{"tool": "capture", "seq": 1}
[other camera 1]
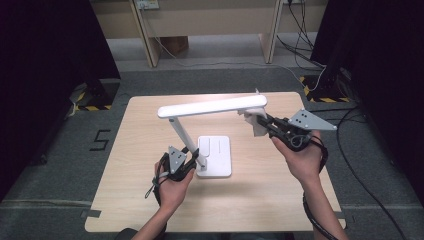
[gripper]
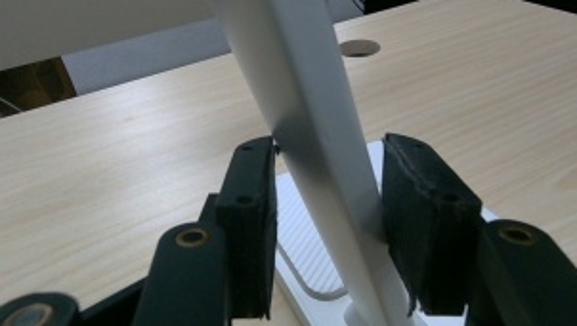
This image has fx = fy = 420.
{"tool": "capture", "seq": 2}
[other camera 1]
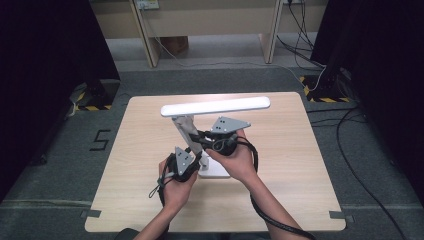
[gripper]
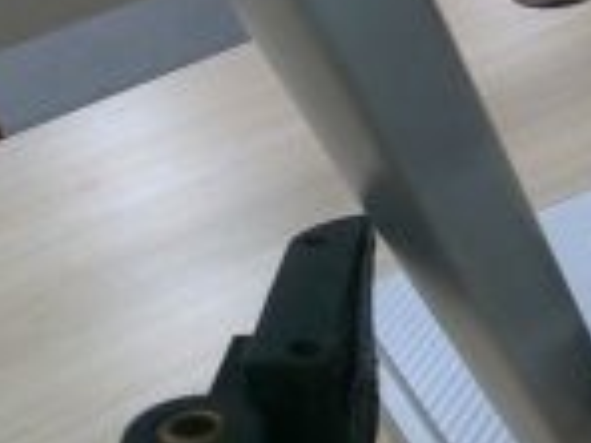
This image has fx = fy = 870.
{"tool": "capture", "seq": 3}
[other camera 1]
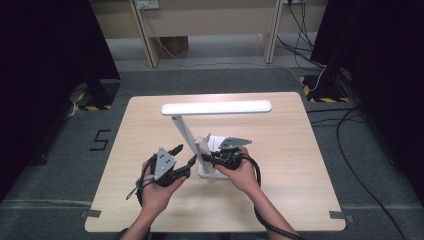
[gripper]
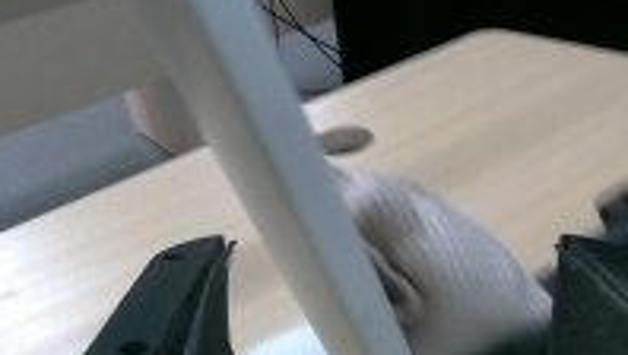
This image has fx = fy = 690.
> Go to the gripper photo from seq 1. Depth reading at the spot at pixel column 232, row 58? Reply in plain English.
Relative to the camera, the spot at pixel column 232, row 58 sits at a depth of 18.5 in.
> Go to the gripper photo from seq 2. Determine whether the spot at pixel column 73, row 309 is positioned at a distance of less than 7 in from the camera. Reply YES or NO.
NO
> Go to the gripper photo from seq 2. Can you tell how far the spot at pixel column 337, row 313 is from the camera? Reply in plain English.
From the look of it, the spot at pixel column 337, row 313 is 3.2 in from the camera.
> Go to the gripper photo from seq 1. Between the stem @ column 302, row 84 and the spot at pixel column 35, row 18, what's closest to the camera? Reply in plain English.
Looking at the stem @ column 302, row 84 and the spot at pixel column 35, row 18, what sits nearer the lens is the stem @ column 302, row 84.
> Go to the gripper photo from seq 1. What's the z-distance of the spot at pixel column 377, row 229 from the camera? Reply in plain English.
Relative to the camera, the spot at pixel column 377, row 229 sits at a depth of 3.9 in.
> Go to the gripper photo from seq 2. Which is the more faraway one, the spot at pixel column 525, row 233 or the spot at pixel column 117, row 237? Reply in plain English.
Looking at the spot at pixel column 525, row 233 and the spot at pixel column 117, row 237, the one further back is the spot at pixel column 117, row 237.
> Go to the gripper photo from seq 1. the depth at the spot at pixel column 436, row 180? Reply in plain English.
Relative to the camera, the spot at pixel column 436, row 180 sits at a depth of 3.2 in.
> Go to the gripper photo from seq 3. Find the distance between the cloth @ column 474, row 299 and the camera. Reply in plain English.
The z-distance from the camera to the cloth @ column 474, row 299 is 6.2 in.
